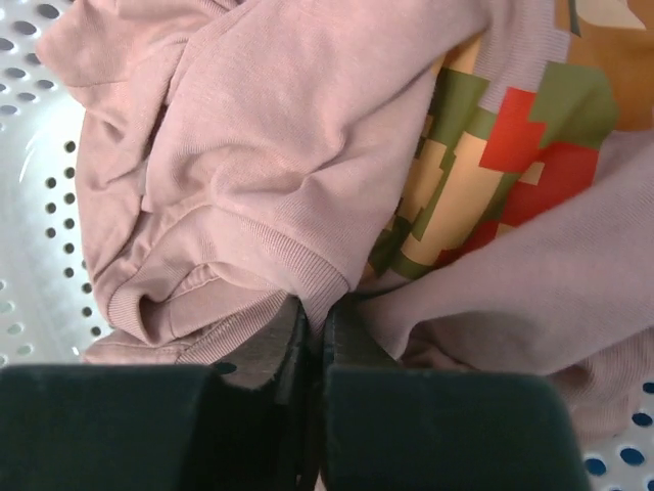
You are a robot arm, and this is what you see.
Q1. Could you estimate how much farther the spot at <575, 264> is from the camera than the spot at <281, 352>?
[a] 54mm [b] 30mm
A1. b

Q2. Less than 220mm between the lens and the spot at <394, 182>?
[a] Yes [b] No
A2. a

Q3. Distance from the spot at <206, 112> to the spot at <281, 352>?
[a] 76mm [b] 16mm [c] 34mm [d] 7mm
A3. a

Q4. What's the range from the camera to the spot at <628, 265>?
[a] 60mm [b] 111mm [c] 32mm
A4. b

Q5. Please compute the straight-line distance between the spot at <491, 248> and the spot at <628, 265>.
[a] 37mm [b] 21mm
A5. a

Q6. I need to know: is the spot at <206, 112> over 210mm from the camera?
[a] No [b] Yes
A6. a

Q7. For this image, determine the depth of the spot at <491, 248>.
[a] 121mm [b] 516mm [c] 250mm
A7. a

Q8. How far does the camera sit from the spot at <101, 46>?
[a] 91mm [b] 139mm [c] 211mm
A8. b

